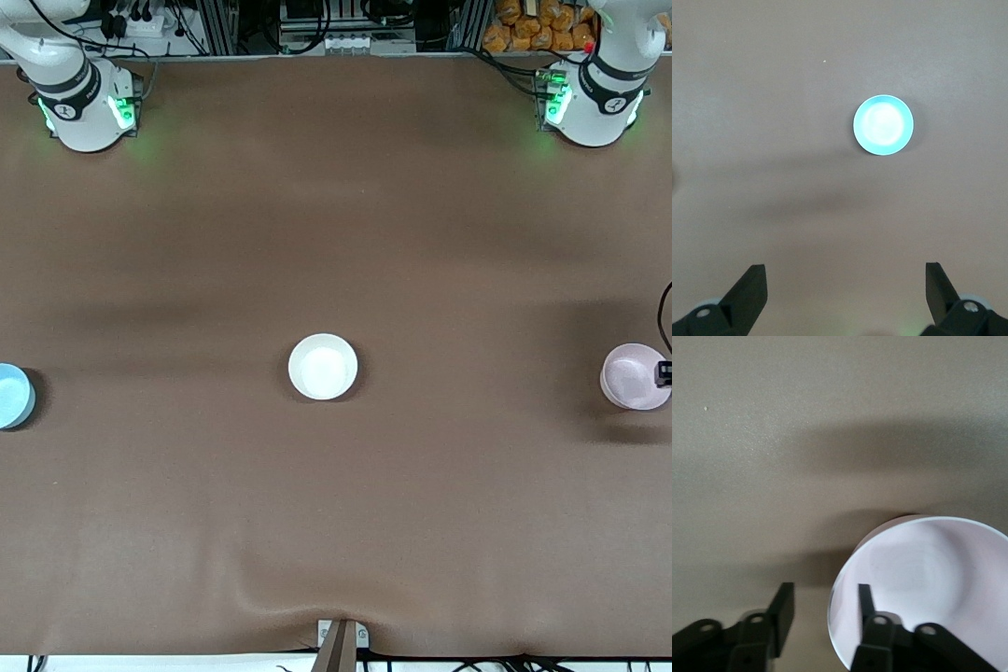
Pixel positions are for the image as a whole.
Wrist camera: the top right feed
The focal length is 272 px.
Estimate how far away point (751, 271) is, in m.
0.138
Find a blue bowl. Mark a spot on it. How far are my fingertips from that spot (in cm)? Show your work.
Where the fingertips would meet: pixel (846, 267), depth ≈ 16.4 cm
Blue bowl: pixel (882, 125), depth ≈ 58.5 cm
Forward = object depth - fingertip depth = 58.5 - 16.4 = 42.1 cm
Right of the fingertips ≈ 5.1 cm
Down from the fingertips ≈ -15.3 cm
Straight-line distance = √(forward² + right² + down²) = √(42.1² + 5.1² + (-15.3)²) = 45.1 cm
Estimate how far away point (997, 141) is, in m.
0.587
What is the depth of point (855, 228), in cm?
63.0
